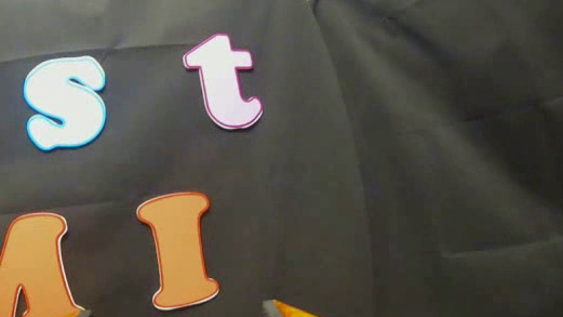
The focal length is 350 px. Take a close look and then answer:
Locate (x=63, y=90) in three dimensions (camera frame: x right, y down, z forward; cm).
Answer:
(-51.2, -19.5, 70.2)

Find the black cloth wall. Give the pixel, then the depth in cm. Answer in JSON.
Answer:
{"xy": [445, 144], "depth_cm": 97.1}

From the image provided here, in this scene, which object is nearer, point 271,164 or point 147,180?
point 147,180

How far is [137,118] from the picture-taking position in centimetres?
78.3

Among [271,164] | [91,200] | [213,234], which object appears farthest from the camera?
[271,164]

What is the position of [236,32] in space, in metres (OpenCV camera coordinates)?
(-0.118, -0.437, 0.996)

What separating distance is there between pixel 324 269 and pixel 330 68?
724 mm

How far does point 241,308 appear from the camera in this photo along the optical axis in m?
0.816

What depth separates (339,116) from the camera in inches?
43.44

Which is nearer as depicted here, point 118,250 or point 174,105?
point 118,250

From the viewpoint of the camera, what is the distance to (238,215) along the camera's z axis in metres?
0.866

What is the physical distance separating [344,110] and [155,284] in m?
0.808

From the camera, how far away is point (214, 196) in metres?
0.845

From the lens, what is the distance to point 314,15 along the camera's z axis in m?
1.246

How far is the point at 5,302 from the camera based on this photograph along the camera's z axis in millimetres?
525

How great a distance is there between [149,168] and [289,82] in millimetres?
519

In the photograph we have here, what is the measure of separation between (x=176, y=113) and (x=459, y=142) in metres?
0.822

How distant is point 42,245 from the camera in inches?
23.87
